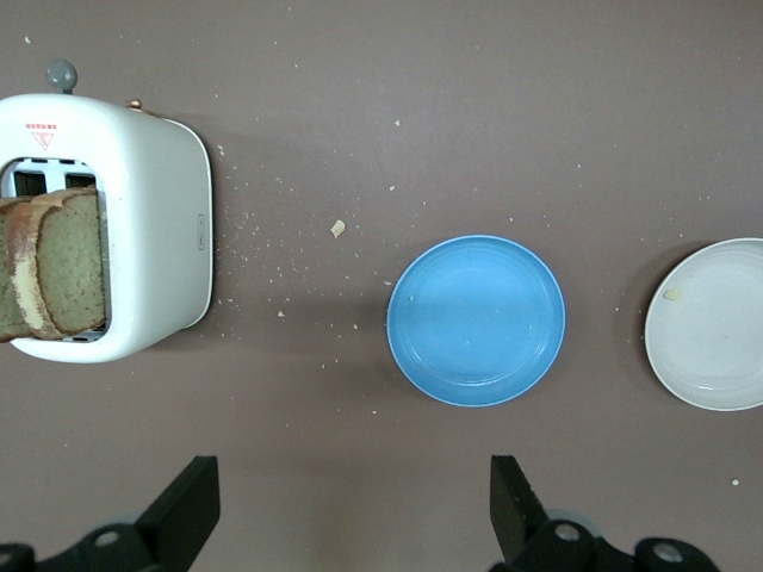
distance camera to the beige plate at (708, 323) (cm) ... 52.1
the blue plate at (477, 318) span across (cm) ... 19.9
closest between the blue plate at (477, 318) and the white toaster ... white toaster
